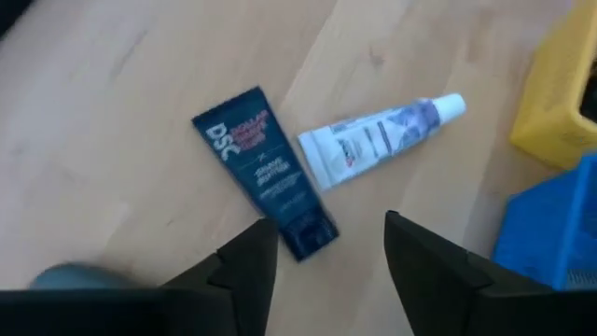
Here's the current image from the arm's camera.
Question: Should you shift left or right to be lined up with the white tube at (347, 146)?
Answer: right

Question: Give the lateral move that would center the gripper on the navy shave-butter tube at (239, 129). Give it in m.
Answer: left: 0.045

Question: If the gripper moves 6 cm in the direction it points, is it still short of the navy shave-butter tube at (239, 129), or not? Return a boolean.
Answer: True

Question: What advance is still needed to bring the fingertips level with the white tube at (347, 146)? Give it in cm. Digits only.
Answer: 7.6

